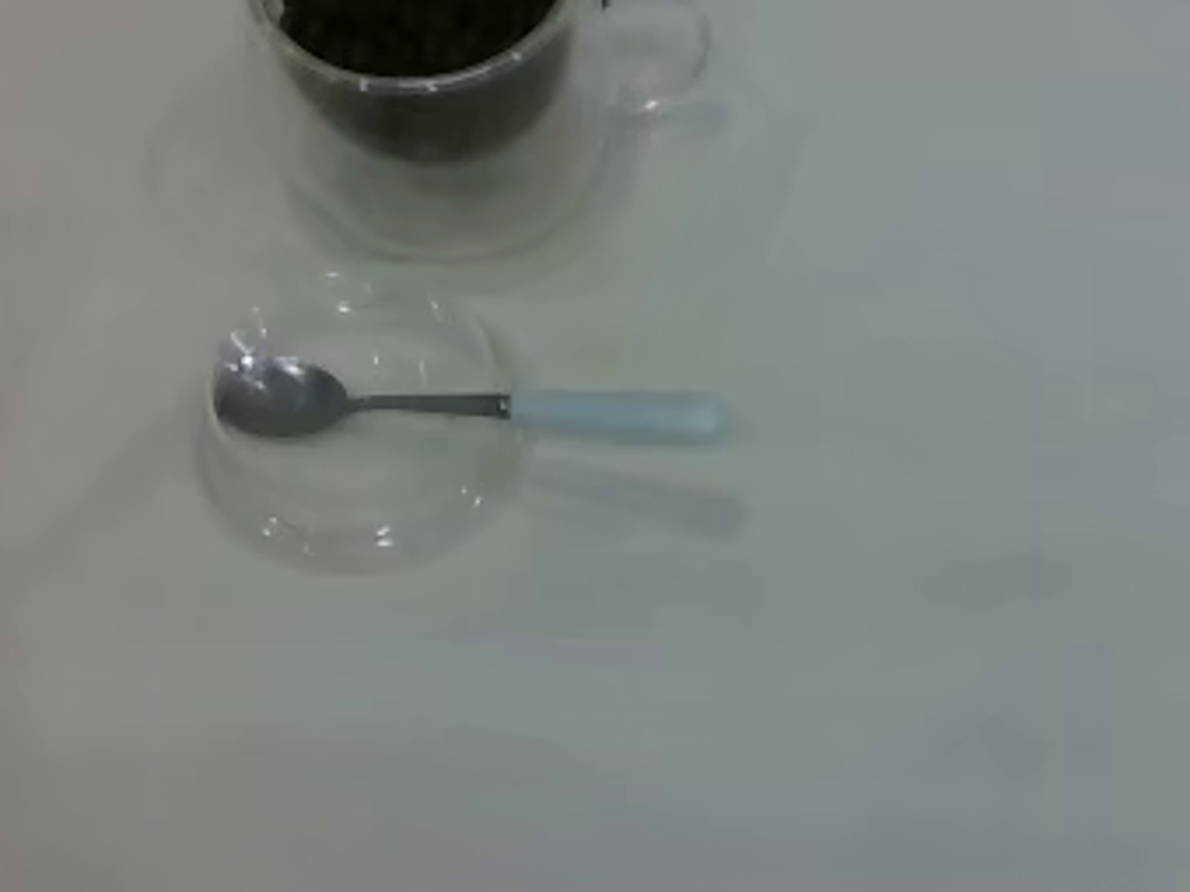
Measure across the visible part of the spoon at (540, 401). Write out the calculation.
Actual span ≈ 13.4 cm
Endpoints: (214, 395), (722, 405)
Span in pixels = sqrt((722 - 214)^2 + (405 - 395)^2) = 508 px
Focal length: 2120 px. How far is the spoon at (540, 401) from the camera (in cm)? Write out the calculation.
Depth = focal length * actual span / span in pixels = 2120 * 13.4 / 508 = 55.9 cm
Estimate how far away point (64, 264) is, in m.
0.596
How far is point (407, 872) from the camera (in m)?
0.499
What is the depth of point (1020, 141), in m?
0.625
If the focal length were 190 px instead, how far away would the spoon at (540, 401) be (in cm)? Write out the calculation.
Depth = focal length * actual span / span in pixels = 190 * 13.4 / 508 = 5.0 cm
